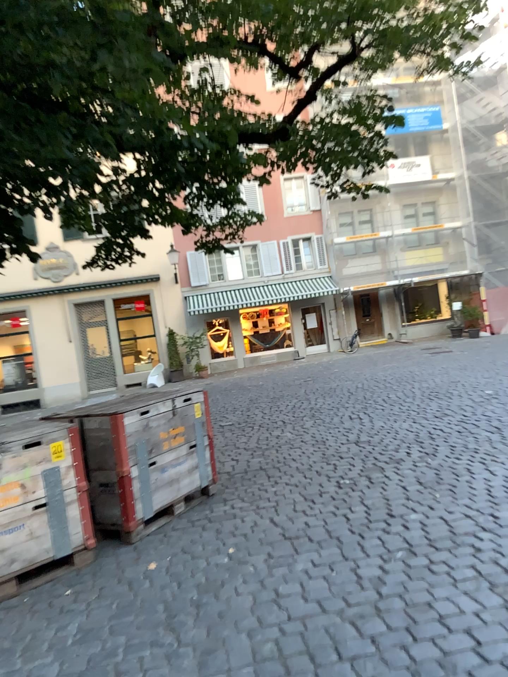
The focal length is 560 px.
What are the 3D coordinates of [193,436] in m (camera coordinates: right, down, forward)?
(-0.53, 0.93, 4.95)

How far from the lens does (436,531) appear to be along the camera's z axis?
3549mm

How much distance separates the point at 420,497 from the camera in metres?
4.18

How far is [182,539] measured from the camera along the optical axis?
3.95 m

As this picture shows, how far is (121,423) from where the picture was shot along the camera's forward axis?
4.14 meters

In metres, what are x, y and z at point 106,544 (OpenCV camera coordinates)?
(-1.06, 1.55, 4.04)

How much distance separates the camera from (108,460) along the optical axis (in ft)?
13.6

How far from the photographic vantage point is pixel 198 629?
272 cm

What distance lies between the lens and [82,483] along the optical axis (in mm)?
3818

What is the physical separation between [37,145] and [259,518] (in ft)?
10.5

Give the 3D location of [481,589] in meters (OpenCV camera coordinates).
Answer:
(1.14, 1.28, 2.77)

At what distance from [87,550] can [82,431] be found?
0.84 metres

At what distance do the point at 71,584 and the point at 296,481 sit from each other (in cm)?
213

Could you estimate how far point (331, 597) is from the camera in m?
2.86

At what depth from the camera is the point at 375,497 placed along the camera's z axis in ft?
14.1

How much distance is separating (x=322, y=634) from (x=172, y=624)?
780 millimetres
